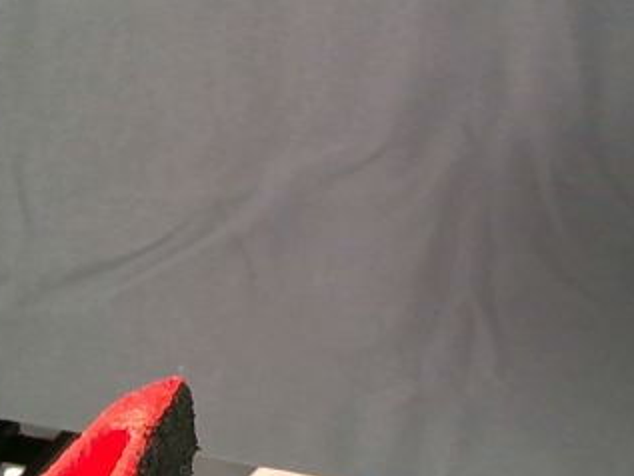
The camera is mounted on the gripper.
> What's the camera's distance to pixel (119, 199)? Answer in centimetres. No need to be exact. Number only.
27
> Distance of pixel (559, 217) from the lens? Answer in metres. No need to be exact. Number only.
0.26
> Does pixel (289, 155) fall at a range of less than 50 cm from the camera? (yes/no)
Yes.
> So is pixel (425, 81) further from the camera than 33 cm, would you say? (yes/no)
No.
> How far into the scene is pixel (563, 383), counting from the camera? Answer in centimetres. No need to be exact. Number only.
28
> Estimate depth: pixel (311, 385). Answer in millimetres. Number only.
291
